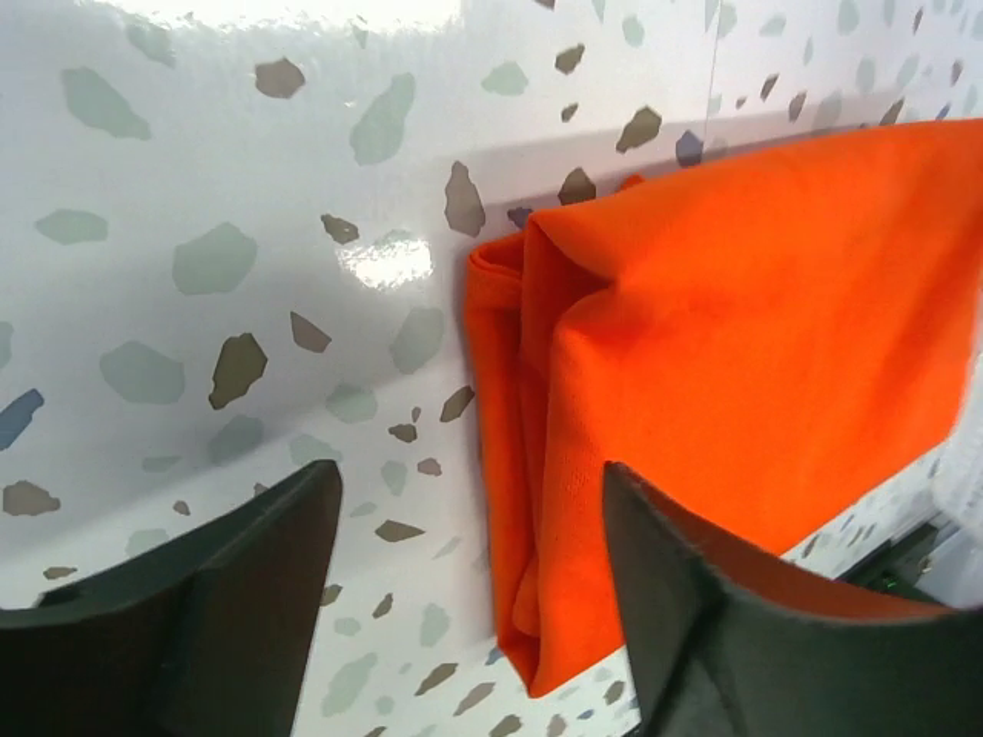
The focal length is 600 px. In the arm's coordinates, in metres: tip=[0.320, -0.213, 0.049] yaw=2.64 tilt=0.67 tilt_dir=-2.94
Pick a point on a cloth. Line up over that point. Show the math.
Cloth: at (742, 329)
Where the gripper would land: (402, 406)
Error right in the image ≈ 0.096 m
Error up in the image ≈ 0.020 m
Image right, in the arm's axes = (cos(yaw), sin(yaw)) = (cos(2.64), sin(2.64)) = (-0.877, 0.481)
Image up, in the arm's axes = (-sin(yaw), cos(yaw)) = (-0.481, -0.877)
Move = error right · image right + error up · image up = 0.096 · (-0.877, 0.481) + 0.020 · (-0.481, -0.877) = (-0.094, 0.029) m
New position = tip + move = (0.320, -0.213) + (-0.094, 0.029) = (0.226, -0.184) m
Distance to move = √((-0.094)² + 0.029²) = 0.098 m
Lined up to begin with (within 0.02 m)? 0.098 ≥ 0.02, so no
